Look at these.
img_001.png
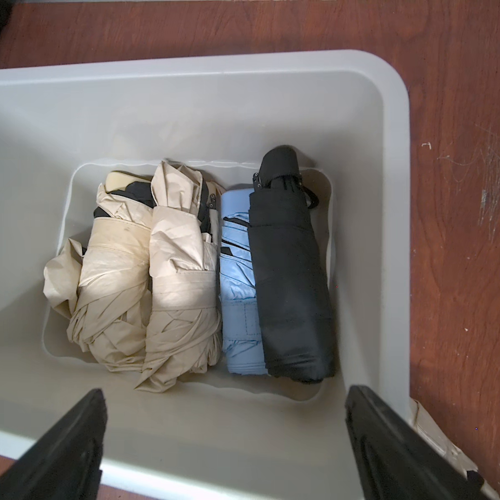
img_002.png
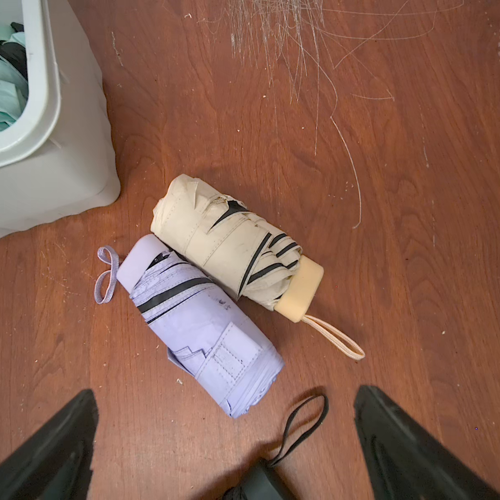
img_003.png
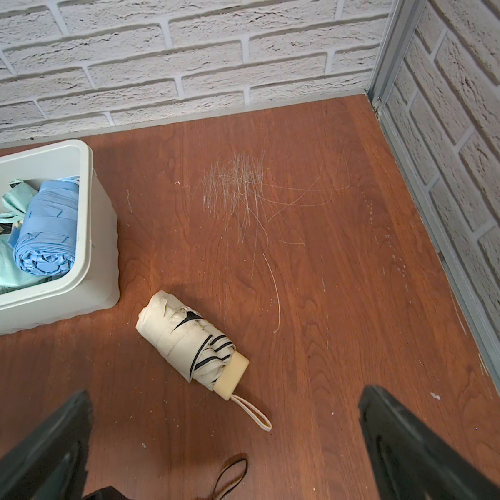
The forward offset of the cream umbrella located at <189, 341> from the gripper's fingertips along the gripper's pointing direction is 20.3 centimeters.
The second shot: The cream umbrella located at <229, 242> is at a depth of 23.3 centimeters.
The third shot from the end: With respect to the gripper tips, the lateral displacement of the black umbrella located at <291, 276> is 3.8 centimeters to the right.
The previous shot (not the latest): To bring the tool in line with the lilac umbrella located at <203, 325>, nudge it left.
